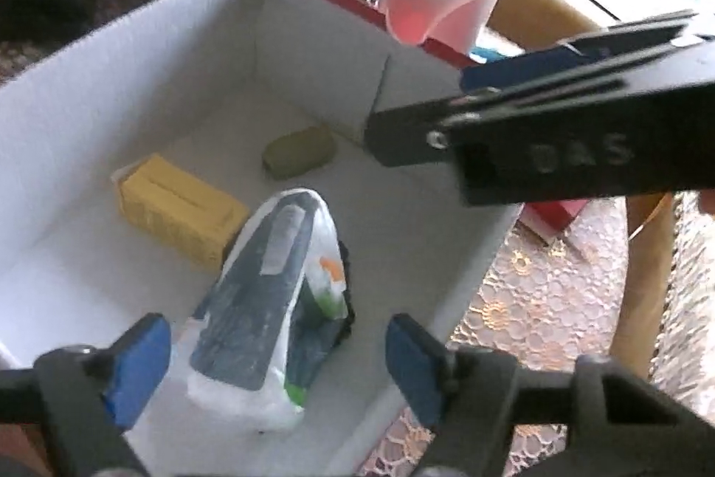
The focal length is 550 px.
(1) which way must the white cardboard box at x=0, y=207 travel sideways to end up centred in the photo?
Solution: right
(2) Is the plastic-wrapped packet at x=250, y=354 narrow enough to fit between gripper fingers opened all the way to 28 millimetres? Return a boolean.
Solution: false
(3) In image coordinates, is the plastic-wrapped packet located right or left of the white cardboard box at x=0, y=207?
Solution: right
